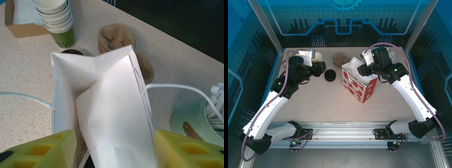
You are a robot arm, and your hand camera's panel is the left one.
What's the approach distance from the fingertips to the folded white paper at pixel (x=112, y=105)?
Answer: 0.085m.
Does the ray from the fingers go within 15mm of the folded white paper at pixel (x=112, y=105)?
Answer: No.
